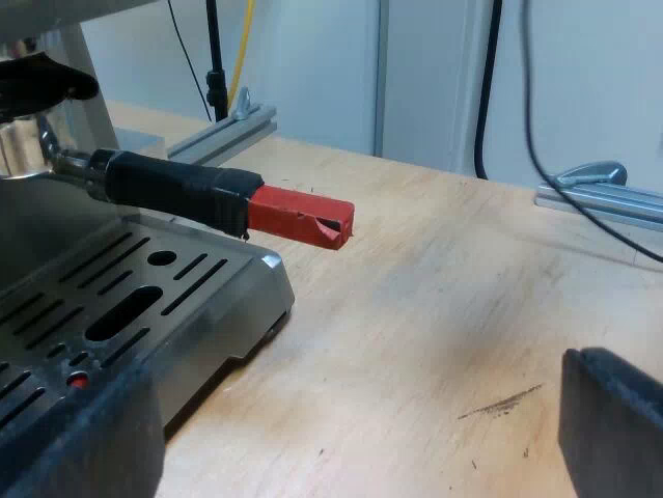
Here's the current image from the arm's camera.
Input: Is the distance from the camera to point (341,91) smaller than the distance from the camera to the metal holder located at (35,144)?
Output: No
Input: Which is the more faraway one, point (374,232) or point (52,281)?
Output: point (374,232)
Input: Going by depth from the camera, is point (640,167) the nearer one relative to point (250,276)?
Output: No
